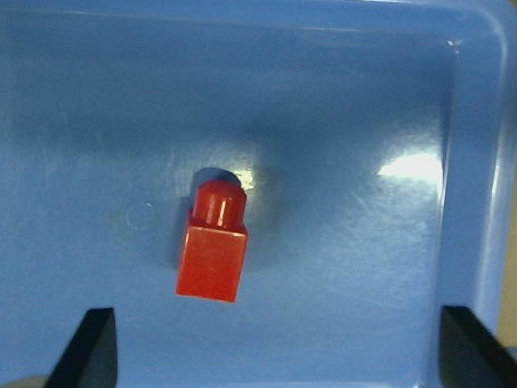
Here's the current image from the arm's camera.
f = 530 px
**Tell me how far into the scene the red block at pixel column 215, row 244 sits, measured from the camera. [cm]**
Maybe 26.4 centimeters.

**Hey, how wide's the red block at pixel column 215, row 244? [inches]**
Looks like 1.2 inches.

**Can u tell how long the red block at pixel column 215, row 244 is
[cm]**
It's 5.9 centimeters long.

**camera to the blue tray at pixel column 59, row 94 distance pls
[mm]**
It's about 278 millimeters away.

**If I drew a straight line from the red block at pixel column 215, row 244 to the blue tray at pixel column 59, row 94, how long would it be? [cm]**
I'd say 11.3 centimeters.

